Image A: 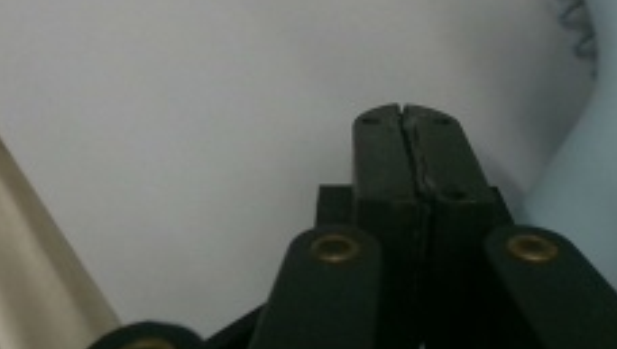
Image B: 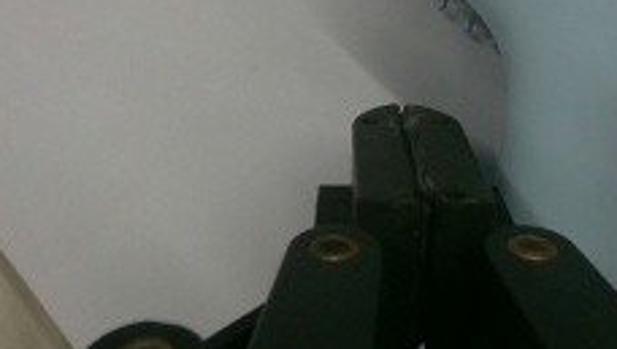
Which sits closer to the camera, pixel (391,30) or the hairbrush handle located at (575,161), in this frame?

the hairbrush handle located at (575,161)

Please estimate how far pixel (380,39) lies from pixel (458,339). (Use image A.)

69 mm

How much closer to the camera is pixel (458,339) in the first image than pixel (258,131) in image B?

48 mm

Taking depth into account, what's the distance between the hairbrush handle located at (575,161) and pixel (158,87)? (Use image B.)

87 mm

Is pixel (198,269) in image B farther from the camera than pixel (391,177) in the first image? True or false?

true

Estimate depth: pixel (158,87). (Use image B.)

131 mm

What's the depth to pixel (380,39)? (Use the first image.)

124 mm

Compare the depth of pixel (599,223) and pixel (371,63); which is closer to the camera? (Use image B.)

pixel (599,223)

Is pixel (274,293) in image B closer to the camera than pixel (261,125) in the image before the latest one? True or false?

true

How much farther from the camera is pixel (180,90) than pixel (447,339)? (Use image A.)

48 mm

